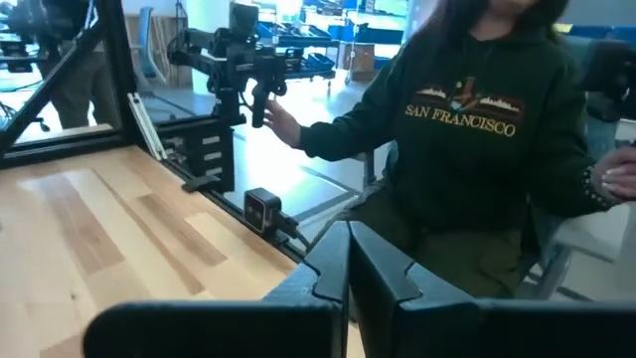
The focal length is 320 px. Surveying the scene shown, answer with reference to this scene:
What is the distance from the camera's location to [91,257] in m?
0.375

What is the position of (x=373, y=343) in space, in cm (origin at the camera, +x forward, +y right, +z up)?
(7.6, 1.3, -3.8)

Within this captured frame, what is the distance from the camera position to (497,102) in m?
0.640

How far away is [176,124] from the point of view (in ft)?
2.559

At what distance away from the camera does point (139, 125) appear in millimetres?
652

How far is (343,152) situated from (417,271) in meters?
0.800

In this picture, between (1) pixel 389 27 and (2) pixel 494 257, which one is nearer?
(2) pixel 494 257

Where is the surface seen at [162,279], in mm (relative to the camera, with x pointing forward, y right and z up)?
(352, -174, -107)

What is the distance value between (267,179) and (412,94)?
1.884 m

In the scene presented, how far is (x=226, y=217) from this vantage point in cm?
46.9

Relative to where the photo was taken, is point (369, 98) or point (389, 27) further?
point (389, 27)

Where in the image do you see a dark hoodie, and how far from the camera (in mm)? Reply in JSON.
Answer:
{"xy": [467, 149], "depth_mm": 672}

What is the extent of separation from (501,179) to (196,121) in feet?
2.355

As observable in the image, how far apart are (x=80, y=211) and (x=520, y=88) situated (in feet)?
2.580

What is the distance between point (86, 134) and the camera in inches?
26.31

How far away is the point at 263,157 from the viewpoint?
115.08 inches

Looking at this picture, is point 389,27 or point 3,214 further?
point 389,27

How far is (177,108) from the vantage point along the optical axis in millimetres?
3564
